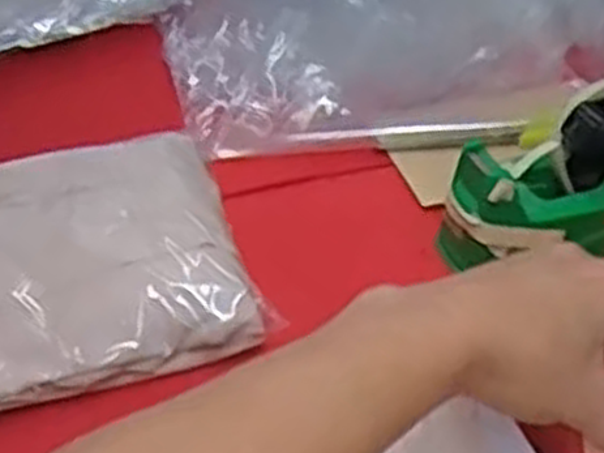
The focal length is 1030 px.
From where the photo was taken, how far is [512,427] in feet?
1.559

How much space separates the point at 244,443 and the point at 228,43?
0.526 metres

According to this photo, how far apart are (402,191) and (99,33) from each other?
0.941ft

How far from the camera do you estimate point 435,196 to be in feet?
2.193

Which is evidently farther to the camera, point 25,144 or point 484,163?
point 25,144

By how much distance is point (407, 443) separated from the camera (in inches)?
18.21

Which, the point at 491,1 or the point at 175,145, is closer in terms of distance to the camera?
the point at 175,145

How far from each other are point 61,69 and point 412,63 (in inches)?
10.54

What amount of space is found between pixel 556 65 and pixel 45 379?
43.2 centimetres

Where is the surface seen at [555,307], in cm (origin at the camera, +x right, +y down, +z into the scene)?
(9.6, 3.1, 40.3)

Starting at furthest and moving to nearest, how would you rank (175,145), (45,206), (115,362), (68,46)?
(68,46)
(175,145)
(45,206)
(115,362)

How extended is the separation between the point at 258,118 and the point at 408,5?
187 mm

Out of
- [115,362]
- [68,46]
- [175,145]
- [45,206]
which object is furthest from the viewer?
[68,46]

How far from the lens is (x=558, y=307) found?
40.3 centimetres

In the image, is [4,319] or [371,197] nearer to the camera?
[4,319]

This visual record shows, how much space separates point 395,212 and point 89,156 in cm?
20.0

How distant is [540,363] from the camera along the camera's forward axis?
40.1 centimetres

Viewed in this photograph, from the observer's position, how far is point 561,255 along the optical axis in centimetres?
43.4

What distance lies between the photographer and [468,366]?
38.4 centimetres

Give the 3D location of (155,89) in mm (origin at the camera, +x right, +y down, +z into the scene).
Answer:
(-109, -102, 762)

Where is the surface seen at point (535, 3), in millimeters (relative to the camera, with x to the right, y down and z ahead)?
(185, -178, 827)

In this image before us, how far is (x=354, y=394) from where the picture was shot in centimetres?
34.2

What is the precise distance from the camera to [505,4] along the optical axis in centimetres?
83.1
